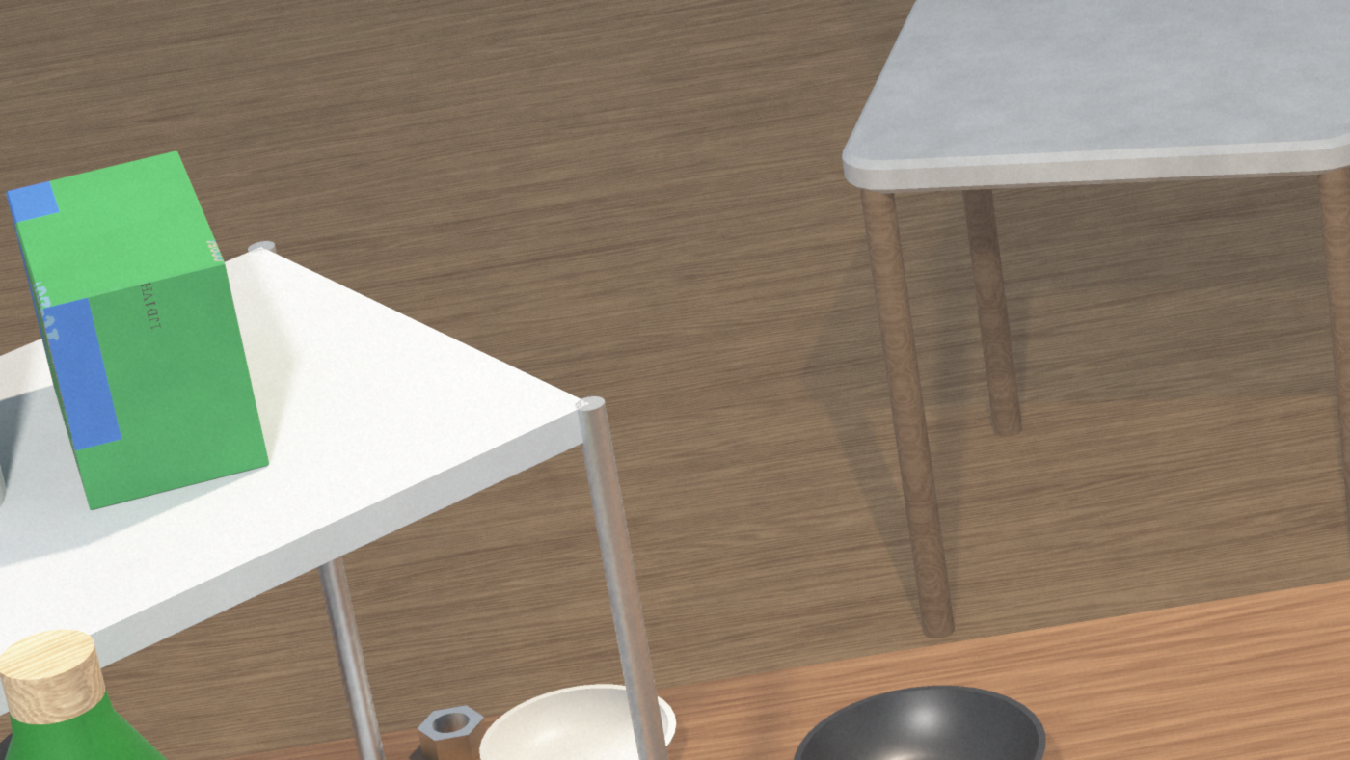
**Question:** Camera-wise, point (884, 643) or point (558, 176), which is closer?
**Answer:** point (884, 643)

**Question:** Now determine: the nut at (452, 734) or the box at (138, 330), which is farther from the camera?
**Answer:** the nut

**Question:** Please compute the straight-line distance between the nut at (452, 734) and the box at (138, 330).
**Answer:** 40 cm

